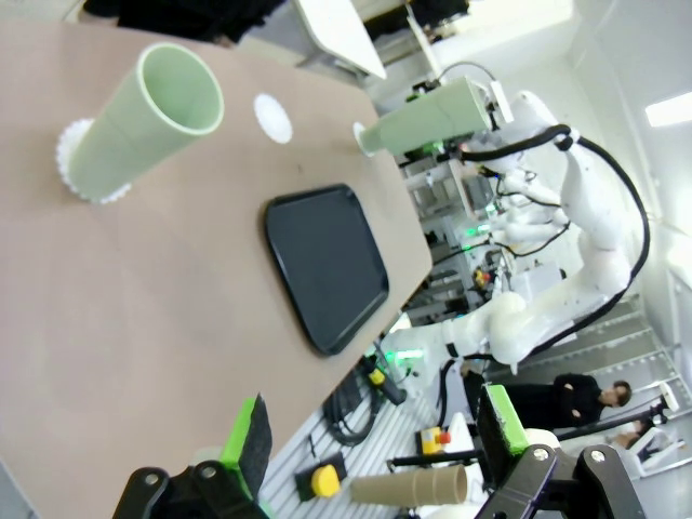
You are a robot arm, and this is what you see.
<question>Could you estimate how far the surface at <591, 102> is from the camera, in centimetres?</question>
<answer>It's roughly 386.1 centimetres from the lens.</answer>
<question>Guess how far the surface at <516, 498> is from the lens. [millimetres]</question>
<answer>Close to 72 millimetres.</answer>
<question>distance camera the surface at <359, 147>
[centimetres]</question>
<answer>Approximately 97.2 centimetres.</answer>
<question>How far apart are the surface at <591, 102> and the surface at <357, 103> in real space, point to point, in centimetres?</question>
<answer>Approximately 436.6 centimetres.</answer>
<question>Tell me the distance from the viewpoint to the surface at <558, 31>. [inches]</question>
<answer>I'd estimate 124.2 inches.</answer>
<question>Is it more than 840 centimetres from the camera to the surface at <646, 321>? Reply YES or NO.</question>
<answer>NO</answer>
